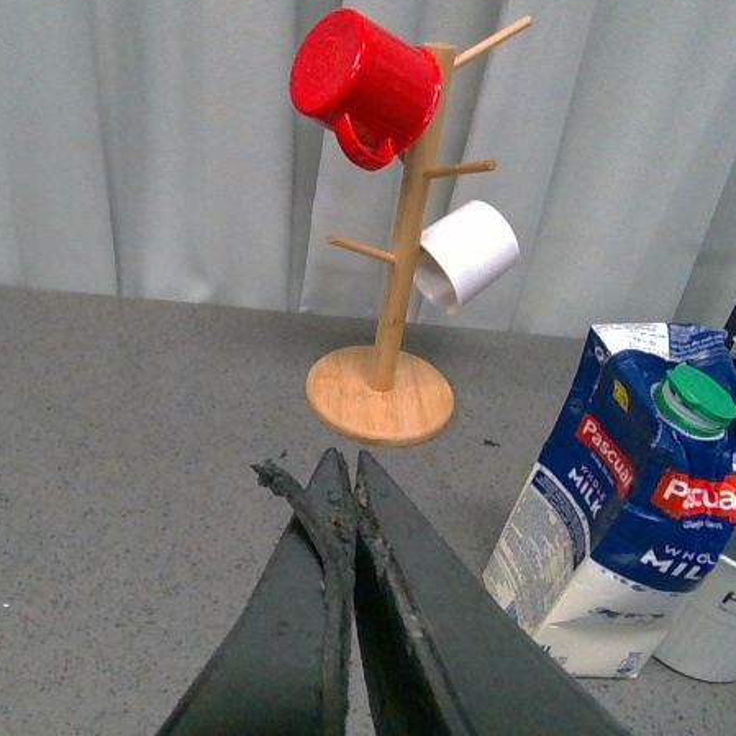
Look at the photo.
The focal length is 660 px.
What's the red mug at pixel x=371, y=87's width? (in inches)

3.7 inches

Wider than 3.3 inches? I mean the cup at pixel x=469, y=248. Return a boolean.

False

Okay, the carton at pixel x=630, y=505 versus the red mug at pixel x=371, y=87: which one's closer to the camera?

The carton

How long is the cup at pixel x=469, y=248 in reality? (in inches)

3.7 inches

